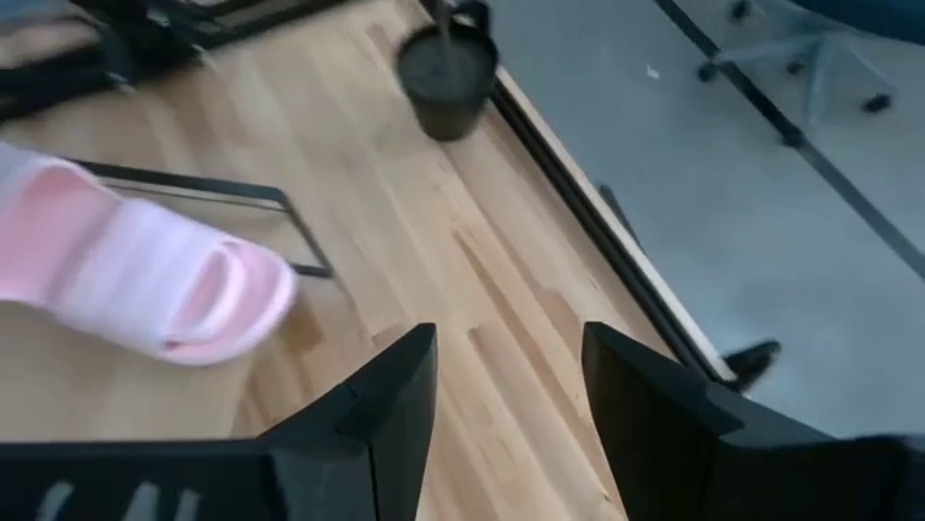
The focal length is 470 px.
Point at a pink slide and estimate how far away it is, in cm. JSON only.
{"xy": [138, 275], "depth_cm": 30.6}
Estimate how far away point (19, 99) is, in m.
0.586
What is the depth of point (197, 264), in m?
0.317
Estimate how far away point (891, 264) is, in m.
1.558
